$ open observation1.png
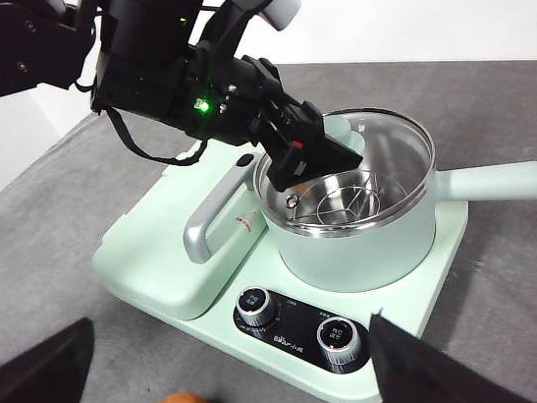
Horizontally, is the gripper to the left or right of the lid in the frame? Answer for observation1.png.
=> Left
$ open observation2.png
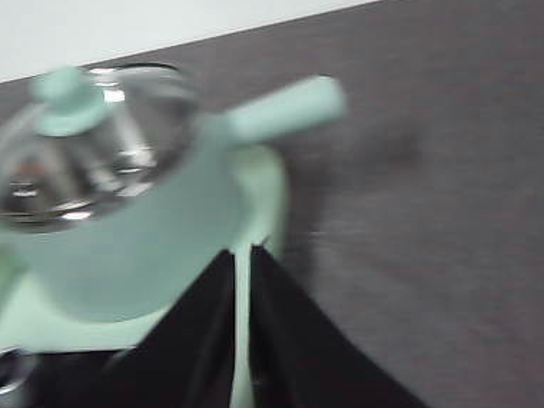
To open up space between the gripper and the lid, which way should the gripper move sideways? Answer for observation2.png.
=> Right
